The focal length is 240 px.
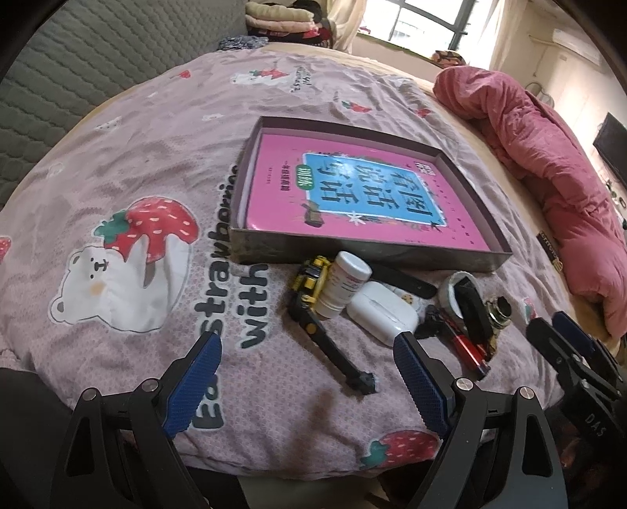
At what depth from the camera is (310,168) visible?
0.272 m

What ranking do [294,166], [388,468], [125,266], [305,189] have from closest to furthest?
1. [388,468]
2. [125,266]
3. [305,189]
4. [294,166]

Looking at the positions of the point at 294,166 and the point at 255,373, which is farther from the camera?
the point at 294,166

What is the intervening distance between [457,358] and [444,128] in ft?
1.858

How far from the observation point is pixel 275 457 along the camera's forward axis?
0.126m

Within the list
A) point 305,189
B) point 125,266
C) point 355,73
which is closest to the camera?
point 125,266

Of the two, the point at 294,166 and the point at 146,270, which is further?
the point at 294,166

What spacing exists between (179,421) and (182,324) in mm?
98

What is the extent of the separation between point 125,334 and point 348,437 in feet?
0.568

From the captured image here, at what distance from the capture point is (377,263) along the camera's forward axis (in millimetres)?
206

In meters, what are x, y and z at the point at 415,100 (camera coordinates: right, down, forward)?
(0.321, -0.510, 0.550)

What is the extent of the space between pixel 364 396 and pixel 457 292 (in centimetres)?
12.1

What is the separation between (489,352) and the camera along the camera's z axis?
16.7 centimetres

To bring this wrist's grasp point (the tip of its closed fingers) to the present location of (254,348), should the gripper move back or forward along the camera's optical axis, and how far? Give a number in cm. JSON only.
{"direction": "forward", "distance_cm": 2.3}

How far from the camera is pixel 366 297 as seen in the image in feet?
0.604

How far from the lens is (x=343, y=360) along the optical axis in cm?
15.4

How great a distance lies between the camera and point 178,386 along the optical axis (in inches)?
2.67

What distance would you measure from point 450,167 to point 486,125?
687 millimetres

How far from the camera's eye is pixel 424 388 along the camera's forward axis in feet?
0.249

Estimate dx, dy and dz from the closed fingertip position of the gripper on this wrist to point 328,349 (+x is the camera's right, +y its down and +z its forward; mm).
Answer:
(13, 19, 26)

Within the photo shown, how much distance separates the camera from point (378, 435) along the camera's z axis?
0.139 meters

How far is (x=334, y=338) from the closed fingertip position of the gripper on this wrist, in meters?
0.048

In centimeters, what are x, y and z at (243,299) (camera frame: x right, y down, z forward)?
(-4.8, 2.3, 17.1)

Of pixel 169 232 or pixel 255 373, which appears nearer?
pixel 255 373

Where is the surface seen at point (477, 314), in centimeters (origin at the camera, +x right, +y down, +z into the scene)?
(14.7, 4.0, 17.2)

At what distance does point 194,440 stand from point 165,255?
14.0cm

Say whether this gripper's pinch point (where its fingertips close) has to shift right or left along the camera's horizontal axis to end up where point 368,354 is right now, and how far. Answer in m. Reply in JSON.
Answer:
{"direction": "right", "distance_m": 0.044}
